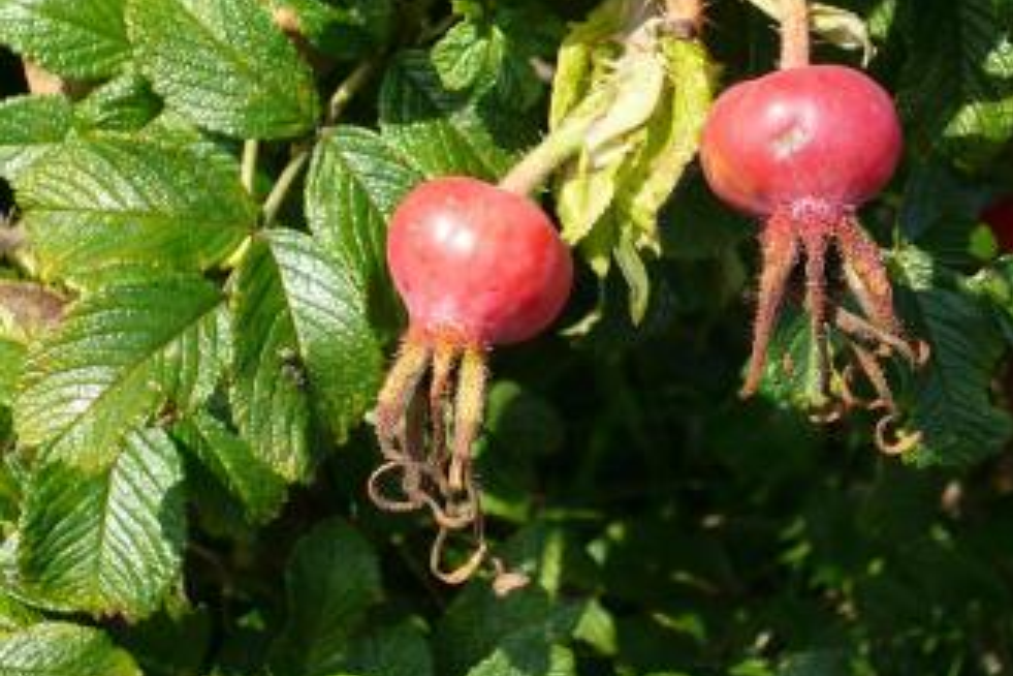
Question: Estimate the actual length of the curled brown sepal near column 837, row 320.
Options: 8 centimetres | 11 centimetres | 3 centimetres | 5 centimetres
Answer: 3 centimetres

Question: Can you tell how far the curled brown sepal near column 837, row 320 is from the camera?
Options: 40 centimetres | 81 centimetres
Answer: 40 centimetres

